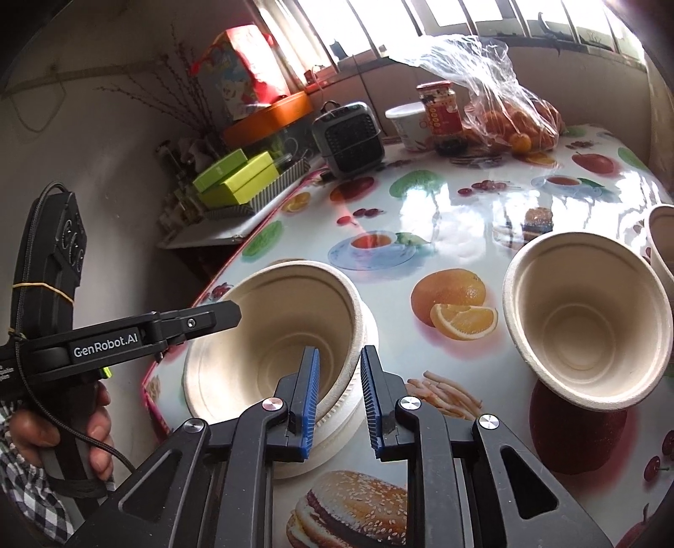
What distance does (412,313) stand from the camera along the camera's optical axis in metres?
0.208

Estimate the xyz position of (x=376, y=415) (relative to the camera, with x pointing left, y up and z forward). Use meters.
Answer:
(-0.013, -0.041, 0.075)

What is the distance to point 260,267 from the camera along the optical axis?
372mm

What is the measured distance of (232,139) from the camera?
69.9 centimetres

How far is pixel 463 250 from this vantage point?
23.0cm

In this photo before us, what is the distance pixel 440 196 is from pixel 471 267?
141 mm

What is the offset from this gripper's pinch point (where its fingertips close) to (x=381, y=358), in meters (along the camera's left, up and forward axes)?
(-0.034, -0.018, 0.063)

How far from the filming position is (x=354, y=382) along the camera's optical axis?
12.1 centimetres

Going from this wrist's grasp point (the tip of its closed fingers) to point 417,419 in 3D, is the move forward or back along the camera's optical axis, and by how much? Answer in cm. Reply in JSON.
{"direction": "back", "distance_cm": 6.0}

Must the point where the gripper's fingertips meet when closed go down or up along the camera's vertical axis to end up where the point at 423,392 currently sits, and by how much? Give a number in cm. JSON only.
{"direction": "down", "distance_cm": 3.5}

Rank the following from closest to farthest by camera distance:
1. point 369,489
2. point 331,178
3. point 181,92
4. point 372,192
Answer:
point 369,489, point 372,192, point 331,178, point 181,92

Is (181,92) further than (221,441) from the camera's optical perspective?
Yes

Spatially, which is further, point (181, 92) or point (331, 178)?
point (181, 92)

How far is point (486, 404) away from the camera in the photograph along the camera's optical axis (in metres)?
0.133

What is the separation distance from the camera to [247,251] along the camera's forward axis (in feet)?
1.414

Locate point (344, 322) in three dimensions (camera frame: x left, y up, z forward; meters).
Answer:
(-0.005, -0.022, 0.161)

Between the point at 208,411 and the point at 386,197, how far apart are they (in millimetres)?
343

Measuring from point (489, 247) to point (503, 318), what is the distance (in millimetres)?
82

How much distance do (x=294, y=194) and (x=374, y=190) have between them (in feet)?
0.688

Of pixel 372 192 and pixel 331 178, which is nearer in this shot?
pixel 372 192

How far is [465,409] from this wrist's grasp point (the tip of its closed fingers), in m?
0.091

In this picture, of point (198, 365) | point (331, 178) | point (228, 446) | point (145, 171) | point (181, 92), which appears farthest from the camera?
point (145, 171)

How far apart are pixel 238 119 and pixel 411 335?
2.561ft

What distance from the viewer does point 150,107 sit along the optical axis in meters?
0.672

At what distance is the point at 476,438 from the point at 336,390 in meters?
0.069

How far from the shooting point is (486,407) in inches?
5.15

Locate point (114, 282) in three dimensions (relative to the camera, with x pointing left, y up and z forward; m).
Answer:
(0.947, 0.019, 0.808)
